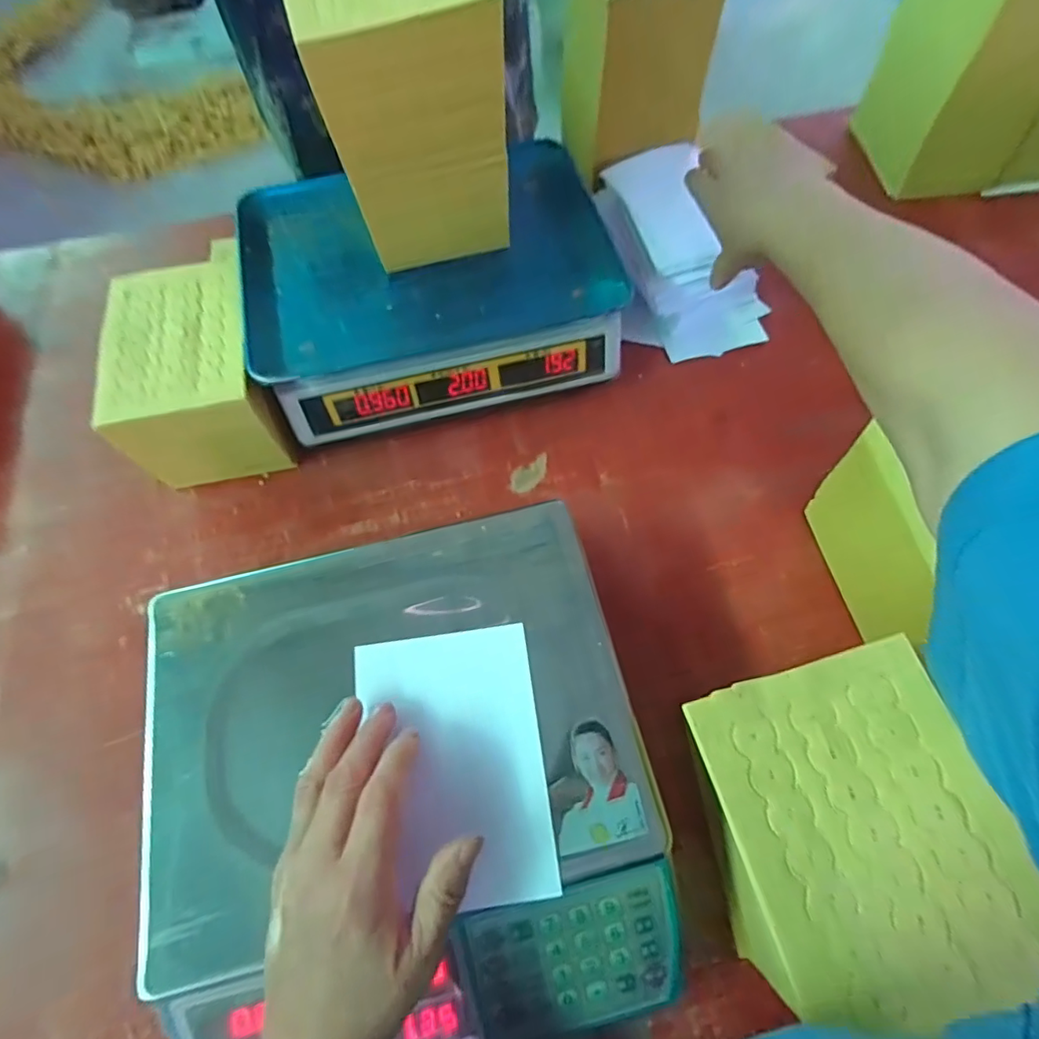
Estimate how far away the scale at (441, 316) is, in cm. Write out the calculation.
Endpoints: (245, 364), (629, 278)
Physical size ~ 39.4 cm
Size in the image = sqrt((629 - 245)**2 + (364 - 278)**2) = 394 px
Focal length ~ 540 px
Distance from the camera = focal length * physical size / size in the image = 540 * 39.4 / 394 = 54.0 cm
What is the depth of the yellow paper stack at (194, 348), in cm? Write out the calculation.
Endpoints: (145, 271), (206, 483)
Physical size ~ 20.5 cm
Size in the image = sqrt((206 - 145)**2 + (483 - 271)**2) = 221 px
Distance from the camera = focal length * physical size / size in the image = 540 * 20.5 / 221 = 50.1 cm
